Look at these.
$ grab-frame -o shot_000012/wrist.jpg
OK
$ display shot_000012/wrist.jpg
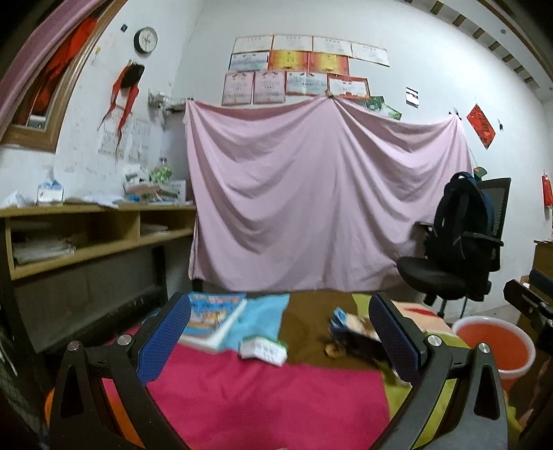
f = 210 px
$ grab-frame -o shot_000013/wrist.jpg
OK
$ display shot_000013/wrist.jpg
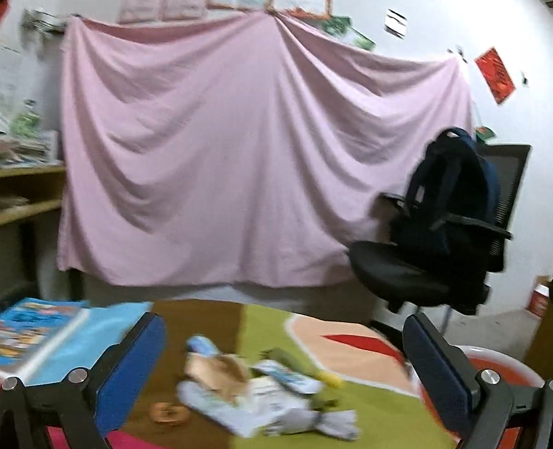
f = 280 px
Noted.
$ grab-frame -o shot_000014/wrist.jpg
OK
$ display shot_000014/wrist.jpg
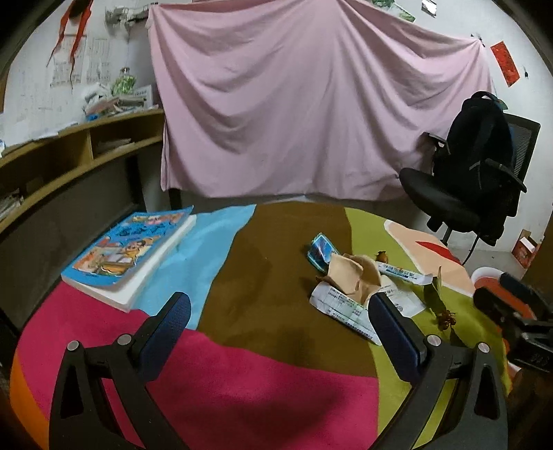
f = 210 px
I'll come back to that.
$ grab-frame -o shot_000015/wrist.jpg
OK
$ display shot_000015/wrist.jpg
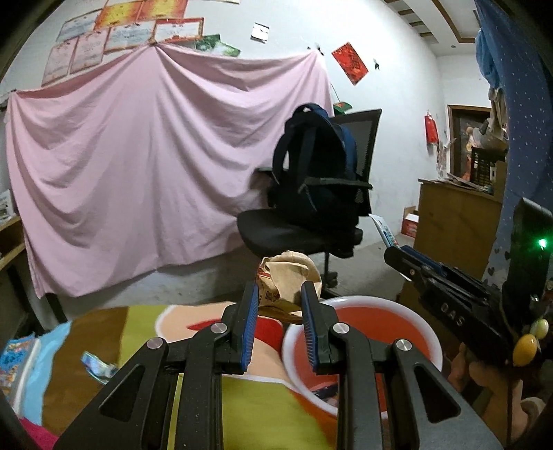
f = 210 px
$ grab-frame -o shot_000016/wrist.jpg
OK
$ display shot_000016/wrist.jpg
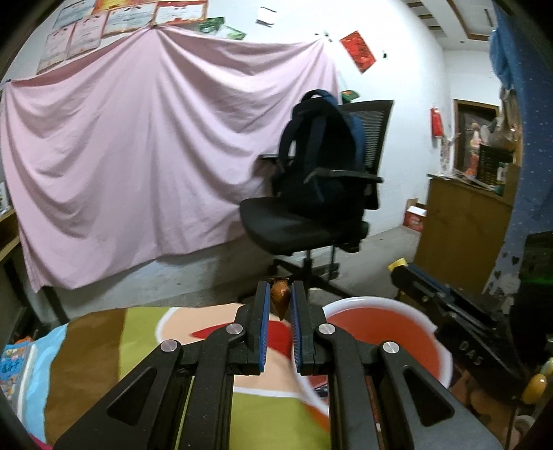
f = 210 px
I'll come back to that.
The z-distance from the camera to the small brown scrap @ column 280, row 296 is 11.9cm.
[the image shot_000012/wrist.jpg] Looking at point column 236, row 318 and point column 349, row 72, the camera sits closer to point column 236, row 318.
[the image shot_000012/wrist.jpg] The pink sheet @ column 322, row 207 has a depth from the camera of 115.3cm.
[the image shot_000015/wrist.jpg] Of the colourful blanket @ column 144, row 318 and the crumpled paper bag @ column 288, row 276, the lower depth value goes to the crumpled paper bag.
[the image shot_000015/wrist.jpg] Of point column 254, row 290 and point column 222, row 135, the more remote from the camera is point column 222, row 135.
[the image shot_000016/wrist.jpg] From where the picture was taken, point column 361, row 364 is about 5.7cm away.
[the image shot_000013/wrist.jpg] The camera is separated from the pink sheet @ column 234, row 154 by 105.6cm.
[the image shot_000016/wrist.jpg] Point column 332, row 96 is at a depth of 57.4cm.
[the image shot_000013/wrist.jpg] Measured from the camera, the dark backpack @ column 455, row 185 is 68.6cm away.
